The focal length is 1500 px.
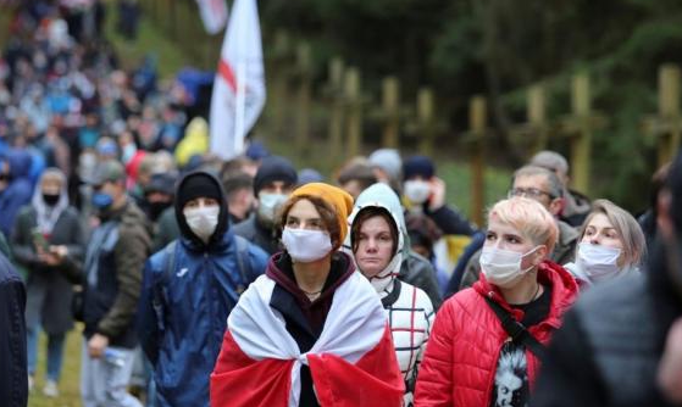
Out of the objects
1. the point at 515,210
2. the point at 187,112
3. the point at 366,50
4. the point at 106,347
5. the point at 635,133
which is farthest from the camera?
the point at 366,50

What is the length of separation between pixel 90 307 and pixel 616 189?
15.7 metres

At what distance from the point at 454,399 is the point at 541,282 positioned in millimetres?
693

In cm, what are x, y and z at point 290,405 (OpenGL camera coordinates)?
(-20, -82, -610)

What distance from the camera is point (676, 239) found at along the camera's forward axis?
10.1ft

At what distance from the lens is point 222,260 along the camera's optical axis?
8270mm

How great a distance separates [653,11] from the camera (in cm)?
2665

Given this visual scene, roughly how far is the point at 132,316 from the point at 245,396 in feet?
14.9

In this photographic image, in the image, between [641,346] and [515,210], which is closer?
[641,346]

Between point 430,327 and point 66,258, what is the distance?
238 inches

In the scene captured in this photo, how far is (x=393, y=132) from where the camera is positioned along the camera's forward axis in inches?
1081

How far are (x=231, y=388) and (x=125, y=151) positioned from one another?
59.8 ft

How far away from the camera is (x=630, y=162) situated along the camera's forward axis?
25.1 metres

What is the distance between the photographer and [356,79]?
29685 mm

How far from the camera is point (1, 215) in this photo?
1583 cm

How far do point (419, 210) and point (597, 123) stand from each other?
300 inches

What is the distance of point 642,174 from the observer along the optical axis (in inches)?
989

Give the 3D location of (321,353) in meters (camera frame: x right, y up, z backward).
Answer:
(-0.08, -0.61, -6.08)

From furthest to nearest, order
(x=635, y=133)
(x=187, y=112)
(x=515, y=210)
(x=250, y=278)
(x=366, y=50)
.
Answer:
(x=366, y=50) → (x=187, y=112) → (x=635, y=133) → (x=250, y=278) → (x=515, y=210)

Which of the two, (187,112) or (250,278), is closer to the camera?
(250,278)

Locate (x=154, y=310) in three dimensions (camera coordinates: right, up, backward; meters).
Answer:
(-1.04, -0.59, -8.30)

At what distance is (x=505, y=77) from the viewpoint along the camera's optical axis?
37155 millimetres
